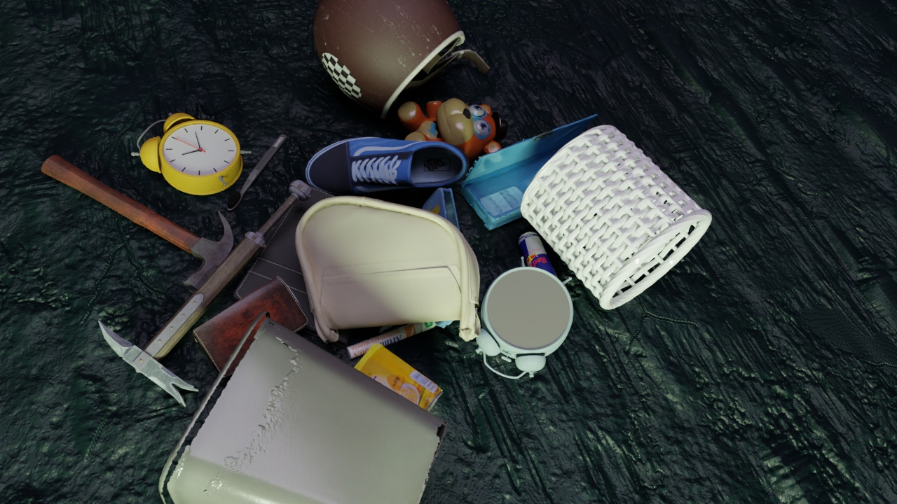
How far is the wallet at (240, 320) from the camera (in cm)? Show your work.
Endpoints: (207, 354), (296, 299)
Actual size ≈ 12.8 cm
Apparent size = √((296 - 207)² + (354 - 299)²) = 105 px
Focal length ≈ 640 px
Depth = focal length · actual size / apparent size = 640 · 12.8 / 105 = 78.0 cm
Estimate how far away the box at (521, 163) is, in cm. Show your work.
Endpoints: (574, 121), (492, 229)
Actual size ≈ 21.0 cm
Apparent size = √((574 - 492)² + (229 - 121)²) = 136 px
Depth = focal length · actual size / apparent size = 640 · 21.0 / 136 = 98.8 cm
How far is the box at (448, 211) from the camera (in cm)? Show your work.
Endpoints: (436, 190), (450, 323)
Actual size ≈ 18.5 cm
Apparent size = √((450 - 436)² + (323 - 190)²) = 134 px
Depth = focal length · actual size / apparent size = 640 · 18.5 / 134 = 88.4 cm
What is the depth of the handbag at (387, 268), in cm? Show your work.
Endpoints: (300, 268), (479, 268)
Actual size ≈ 22.7 cm
Apparent size = 479 - 300 = 179 px
Depth = focal length · actual size / apparent size = 640 · 22.7 / 179 = 81.2 cm
